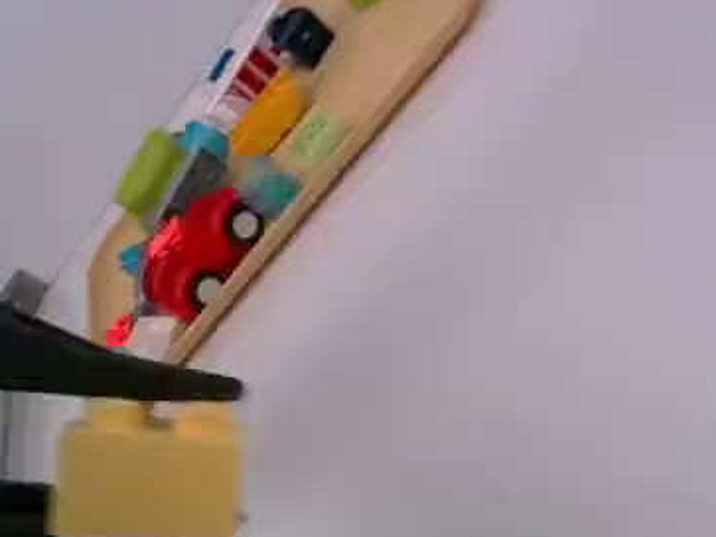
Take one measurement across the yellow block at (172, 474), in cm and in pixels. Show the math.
Real size: about 3.2 cm
Opposite edges: (57, 471), (238, 476)
Size in the image = sqrt((238 - 57)^2 + (476 - 471)^2) = 181 px
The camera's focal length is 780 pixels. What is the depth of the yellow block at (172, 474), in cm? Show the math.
Distance = focal length * real size / size in the image = 780 * 3.2 / 181 = 13.8 cm
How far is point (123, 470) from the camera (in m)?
0.135
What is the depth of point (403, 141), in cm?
42.9
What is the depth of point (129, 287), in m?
0.661
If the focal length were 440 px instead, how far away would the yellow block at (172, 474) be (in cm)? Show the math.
Distance = focal length * real size / size in the image = 440 * 3.2 / 181 = 7.8 cm
